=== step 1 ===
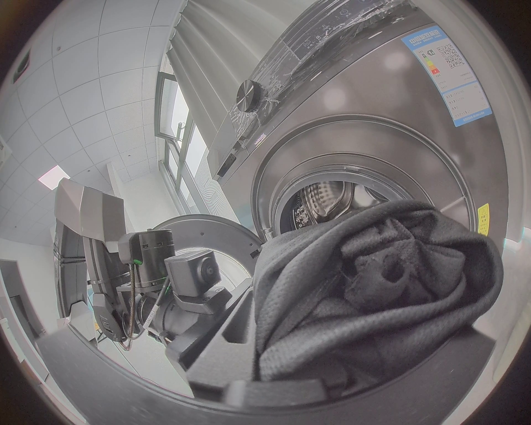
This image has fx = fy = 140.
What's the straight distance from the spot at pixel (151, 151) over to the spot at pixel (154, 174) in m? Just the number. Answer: 0.79
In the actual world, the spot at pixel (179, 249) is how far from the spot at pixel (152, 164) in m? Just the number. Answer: 3.86
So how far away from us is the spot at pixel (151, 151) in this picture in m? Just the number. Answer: 2.53
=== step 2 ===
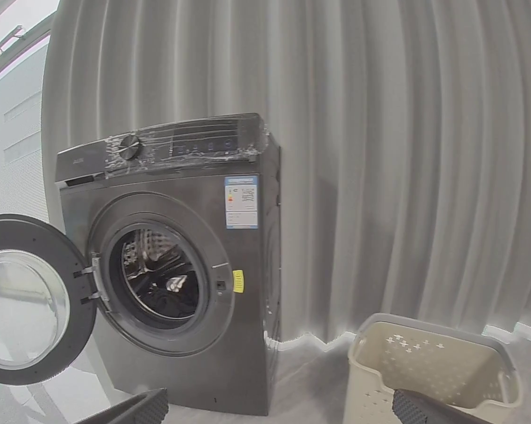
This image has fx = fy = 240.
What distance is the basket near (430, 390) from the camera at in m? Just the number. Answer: 0.48
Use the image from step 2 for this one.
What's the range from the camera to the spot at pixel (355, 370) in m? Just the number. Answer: 0.40
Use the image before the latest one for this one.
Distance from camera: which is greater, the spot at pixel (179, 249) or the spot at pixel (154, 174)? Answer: spot at pixel (154, 174)
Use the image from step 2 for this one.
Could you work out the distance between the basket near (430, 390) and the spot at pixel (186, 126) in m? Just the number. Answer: 0.94
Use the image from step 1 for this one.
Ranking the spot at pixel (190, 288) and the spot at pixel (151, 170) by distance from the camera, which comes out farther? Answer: spot at pixel (151, 170)
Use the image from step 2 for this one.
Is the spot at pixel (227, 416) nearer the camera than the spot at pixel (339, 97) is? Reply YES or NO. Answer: YES
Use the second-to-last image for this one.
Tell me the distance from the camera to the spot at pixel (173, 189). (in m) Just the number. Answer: 3.34
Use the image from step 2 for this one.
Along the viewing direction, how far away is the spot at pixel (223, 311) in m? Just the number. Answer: 0.56
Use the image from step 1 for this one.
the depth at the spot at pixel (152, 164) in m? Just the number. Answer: 2.91
